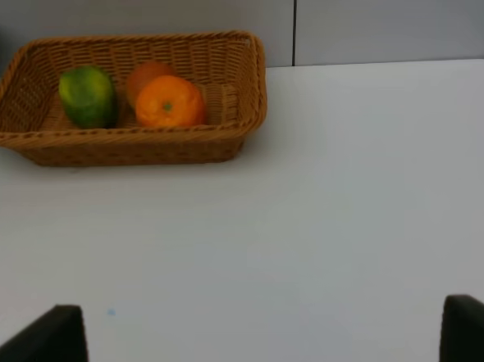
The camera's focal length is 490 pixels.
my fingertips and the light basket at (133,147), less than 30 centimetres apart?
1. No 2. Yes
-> 1
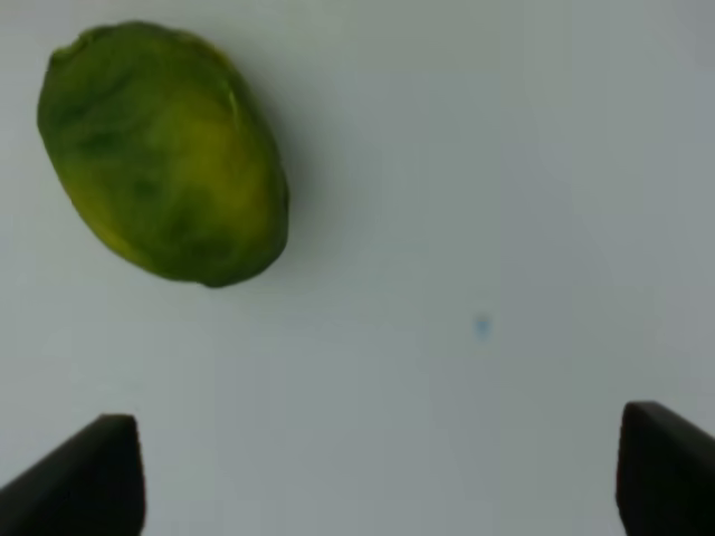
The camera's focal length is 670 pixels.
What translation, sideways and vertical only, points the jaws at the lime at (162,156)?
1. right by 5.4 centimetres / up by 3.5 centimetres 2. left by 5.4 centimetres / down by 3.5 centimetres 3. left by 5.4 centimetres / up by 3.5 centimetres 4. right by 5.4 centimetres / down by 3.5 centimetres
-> 3
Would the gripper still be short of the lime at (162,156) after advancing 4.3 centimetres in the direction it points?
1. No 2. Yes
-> 2
